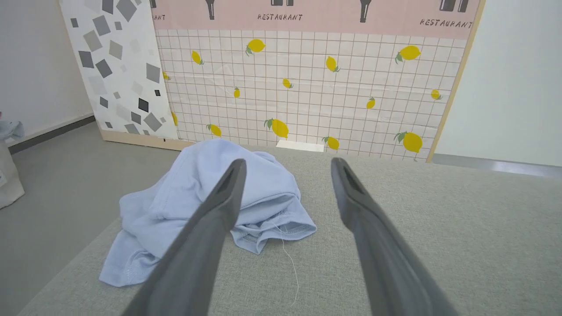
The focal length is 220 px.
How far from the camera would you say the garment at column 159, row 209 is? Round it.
It's 27 cm away.
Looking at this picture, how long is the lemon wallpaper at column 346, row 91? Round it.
125 cm, roughly.
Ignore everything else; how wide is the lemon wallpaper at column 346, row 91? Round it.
The lemon wallpaper at column 346, row 91: about 47 cm.
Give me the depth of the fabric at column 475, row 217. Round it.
Depth: 30 cm.
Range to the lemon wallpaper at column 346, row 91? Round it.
About 89 cm from the camera.
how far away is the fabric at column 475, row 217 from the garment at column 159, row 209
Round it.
It's about 44 cm.
